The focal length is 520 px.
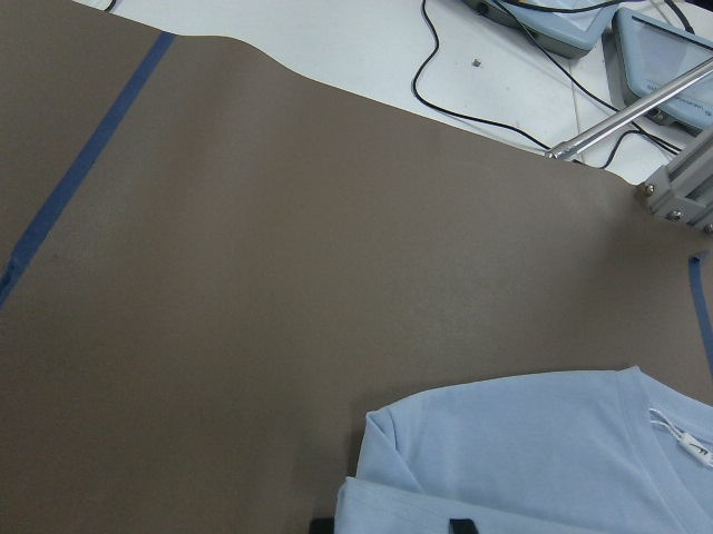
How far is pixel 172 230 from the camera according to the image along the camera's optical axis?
0.904ft

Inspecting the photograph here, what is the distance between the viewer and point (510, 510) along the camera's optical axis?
0.243 meters

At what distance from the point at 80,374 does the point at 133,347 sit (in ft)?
0.078

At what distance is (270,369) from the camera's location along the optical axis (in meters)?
0.249

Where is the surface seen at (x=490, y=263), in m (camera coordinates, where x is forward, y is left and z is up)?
(0.323, -0.083, 0.004)

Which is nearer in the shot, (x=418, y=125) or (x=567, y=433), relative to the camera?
(x=567, y=433)

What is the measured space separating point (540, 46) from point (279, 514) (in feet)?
2.209

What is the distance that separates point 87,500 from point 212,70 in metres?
0.268

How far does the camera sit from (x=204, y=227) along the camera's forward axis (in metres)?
0.282

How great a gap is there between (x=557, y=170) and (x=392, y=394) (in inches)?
9.03

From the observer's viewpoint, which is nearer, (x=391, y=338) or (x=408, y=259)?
(x=391, y=338)

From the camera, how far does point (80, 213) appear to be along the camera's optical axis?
267 mm

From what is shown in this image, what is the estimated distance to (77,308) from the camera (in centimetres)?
24.1

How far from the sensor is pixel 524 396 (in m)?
0.279

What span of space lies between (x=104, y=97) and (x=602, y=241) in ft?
1.105

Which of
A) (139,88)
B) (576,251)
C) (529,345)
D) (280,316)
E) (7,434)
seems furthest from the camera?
(576,251)

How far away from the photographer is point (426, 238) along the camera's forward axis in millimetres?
320

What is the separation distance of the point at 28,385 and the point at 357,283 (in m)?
0.161

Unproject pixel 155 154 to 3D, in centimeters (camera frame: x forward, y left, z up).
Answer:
(29.9, 11.6, 6.7)

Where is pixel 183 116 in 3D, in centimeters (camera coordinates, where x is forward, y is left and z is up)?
(32.0, 10.7, 9.5)

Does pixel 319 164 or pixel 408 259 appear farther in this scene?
pixel 319 164

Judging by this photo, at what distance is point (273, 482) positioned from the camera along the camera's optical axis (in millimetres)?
223

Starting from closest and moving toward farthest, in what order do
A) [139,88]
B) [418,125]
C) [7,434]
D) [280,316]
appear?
1. [7,434]
2. [280,316]
3. [139,88]
4. [418,125]
